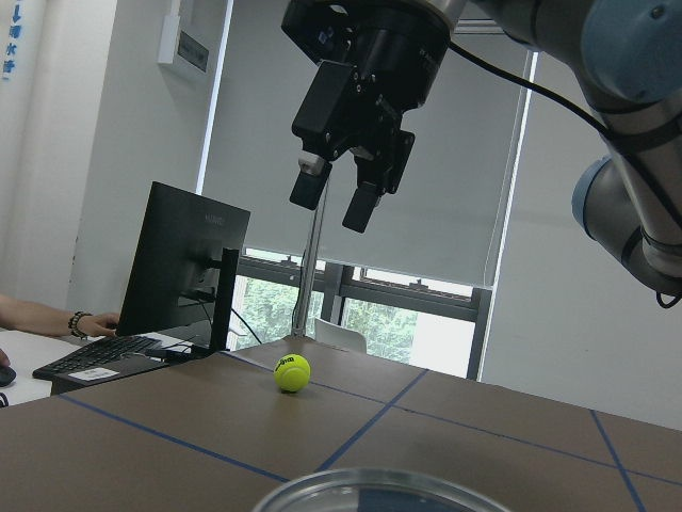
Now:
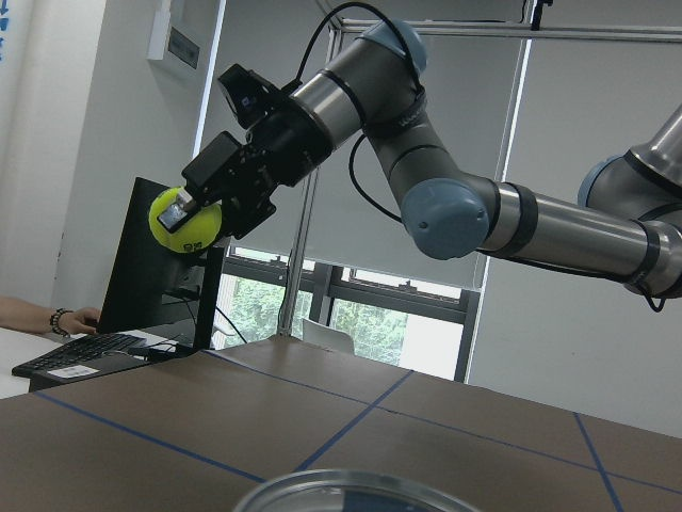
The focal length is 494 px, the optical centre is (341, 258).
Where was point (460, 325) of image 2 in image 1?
[472, 323]
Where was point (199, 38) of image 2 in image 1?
[208, 41]
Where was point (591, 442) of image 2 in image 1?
[609, 439]
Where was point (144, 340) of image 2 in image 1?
[160, 342]
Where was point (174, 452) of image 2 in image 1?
[197, 453]
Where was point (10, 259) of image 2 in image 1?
[25, 263]
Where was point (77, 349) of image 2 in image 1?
[95, 351]
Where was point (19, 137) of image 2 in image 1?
[33, 142]
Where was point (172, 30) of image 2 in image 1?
[181, 33]
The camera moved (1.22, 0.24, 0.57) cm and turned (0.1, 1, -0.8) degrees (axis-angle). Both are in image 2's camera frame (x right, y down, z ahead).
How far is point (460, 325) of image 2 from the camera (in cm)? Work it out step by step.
Same point in image 1: (472, 323)
Lens distortion: small
Without the rotation = (472, 323) rotated by (-0.1, -1, 0.8) degrees = (462, 325)
Shift in x = 462 - 460 = 2 px, too small to triangulate
Depth: about 264.8 cm
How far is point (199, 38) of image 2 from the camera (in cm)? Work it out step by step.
Same point in image 1: (208, 41)
Lens distortion: small
Without the rotation = (208, 41) rotated by (-0.1, -1, 0.8) degrees = (202, 39)
Shift in x = 202 - 199 = 3 px, too small to triangulate
Depth: about 266.4 cm
